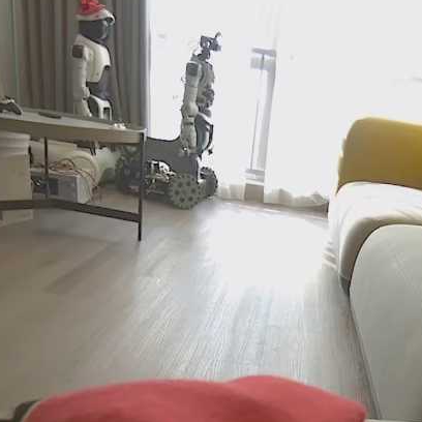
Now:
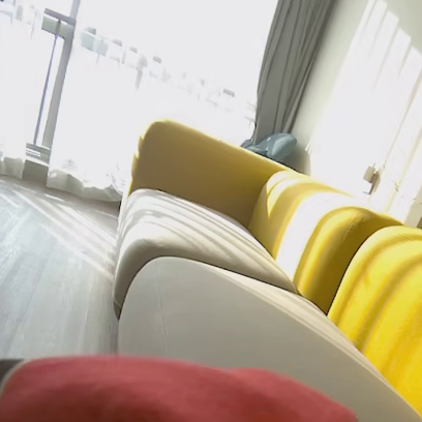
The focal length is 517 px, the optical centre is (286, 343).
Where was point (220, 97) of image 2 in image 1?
[410, 85]
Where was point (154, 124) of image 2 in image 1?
[355, 123]
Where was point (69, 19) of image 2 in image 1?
[271, 51]
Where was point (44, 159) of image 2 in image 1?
[260, 180]
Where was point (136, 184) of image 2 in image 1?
[342, 181]
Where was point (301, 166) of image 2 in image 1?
out of view
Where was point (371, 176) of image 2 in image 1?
out of view
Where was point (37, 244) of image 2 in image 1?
[266, 247]
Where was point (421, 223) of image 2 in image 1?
out of view
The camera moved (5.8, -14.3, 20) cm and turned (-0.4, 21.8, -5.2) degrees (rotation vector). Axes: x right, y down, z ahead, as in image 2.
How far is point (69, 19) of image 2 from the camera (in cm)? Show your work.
Same point in image 1: (271, 51)
Lens distortion: too large to triangulate
Depth by eye: about 310.4 cm
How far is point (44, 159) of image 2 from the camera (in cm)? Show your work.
Same point in image 1: (260, 180)
Lens distortion: small
With the camera's turn undone = (260, 180) rotated by (0.4, -21.8, 5.2) degrees = (66, 149)
Disparity in x = 66 - 44 = 22 px
Pixels from centre = 66 - 286 = -220 px
Depth = (focal length * move right - pixels from centre * move ahead) / disparity = (517 * 5.8 - (-220) * 20) / 22 = (2998.6 - (-4400)) / 22 = 7398.6 / 22 = 336.3 cm
